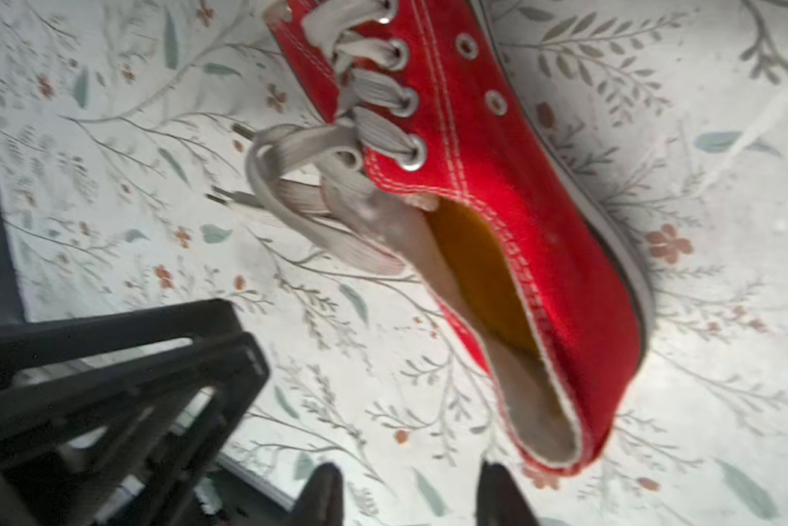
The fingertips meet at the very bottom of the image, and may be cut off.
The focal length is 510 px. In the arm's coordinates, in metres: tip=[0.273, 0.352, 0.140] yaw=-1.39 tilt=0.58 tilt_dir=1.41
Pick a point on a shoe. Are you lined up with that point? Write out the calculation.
Shoe: at (408, 52)
Spot straight below the gripper: (532, 337)
Error right in the image: about -0.046 m
Error up in the image: about 0.075 m
Image right, in the arm's axes = (cos(yaw), sin(yaw)) = (cos(-1.39), sin(-1.39)) = (0.180, -0.984)
Image up, in the arm's axes = (-sin(yaw), cos(yaw)) = (0.984, 0.180)
Move = error right * image right + error up * image up = -0.046 * (0.180, -0.984) + 0.075 * (0.984, 0.180) = (0.066, 0.059) m
Target = tip + move = (0.273, 0.352) + (0.066, 0.059) = (0.339, 0.411) m
Distance to move = sqrt(0.066^2 + 0.059^2) = 0.089 m
Lined up (within 0.02 m)? 0.089 >= 0.02, so no
